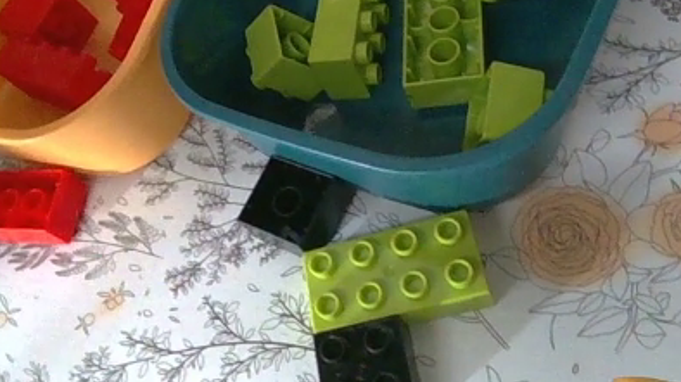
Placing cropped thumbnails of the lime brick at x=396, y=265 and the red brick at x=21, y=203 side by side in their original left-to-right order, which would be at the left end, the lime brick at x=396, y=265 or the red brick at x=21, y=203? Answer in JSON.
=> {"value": "the red brick"}
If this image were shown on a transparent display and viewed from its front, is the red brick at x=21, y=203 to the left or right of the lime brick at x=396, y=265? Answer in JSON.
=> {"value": "left"}
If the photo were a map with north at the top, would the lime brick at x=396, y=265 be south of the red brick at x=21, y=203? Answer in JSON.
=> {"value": "yes"}
